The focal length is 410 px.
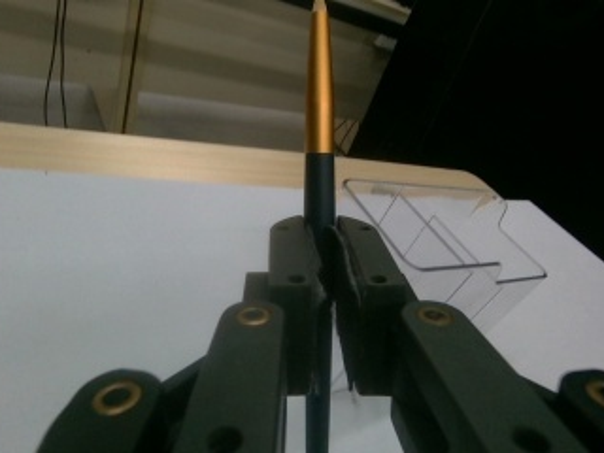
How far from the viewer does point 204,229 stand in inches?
11.32

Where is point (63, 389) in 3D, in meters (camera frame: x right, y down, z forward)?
(-0.104, 0.071, 0.172)

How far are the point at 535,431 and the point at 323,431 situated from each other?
0.193ft

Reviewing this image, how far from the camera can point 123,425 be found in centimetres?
4.8

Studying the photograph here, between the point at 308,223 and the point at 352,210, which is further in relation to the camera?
the point at 352,210

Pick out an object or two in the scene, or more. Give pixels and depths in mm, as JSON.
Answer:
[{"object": "container", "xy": [436, 248], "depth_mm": 211}, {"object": "pen", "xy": [318, 93], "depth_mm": 89}]

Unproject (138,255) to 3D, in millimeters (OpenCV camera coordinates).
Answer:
(-100, 18, 245)

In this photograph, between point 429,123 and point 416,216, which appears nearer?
point 416,216

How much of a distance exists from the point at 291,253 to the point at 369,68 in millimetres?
1893

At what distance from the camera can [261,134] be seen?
200.6 centimetres

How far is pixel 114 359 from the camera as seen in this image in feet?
0.626

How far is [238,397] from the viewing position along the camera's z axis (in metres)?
0.052

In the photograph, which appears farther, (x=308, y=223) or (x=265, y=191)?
(x=265, y=191)

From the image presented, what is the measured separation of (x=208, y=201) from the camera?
313 millimetres

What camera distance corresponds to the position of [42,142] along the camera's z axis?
1.052ft

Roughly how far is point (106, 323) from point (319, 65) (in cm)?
17.5

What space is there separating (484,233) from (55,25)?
1.301m

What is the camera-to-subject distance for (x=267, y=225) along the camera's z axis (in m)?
0.318
